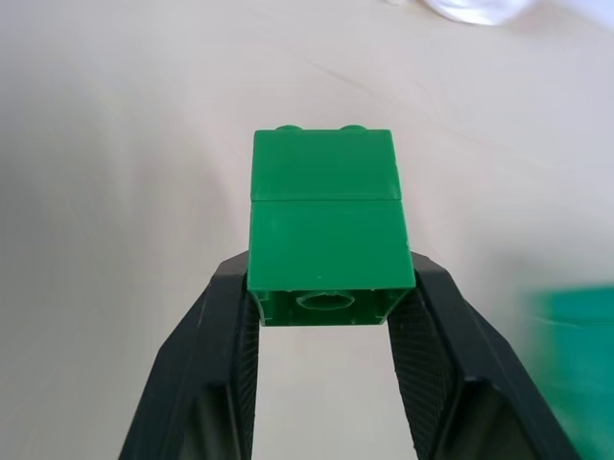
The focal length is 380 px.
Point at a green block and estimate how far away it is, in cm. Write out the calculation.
Position in the image: (325, 225)
Opposite edges: (250, 227), (406, 224)
Apparent size = sqrt((406 - 250)**2 + (227 - 224)**2) = 156 px
Physical size ~ 3.1 cm
Distance from the camera = focal length * physical size / apparent size = 380 * 3.1 / 156 = 7.6 cm
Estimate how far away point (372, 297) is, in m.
0.087
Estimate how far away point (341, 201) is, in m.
0.079
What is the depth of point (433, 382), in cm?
6.5
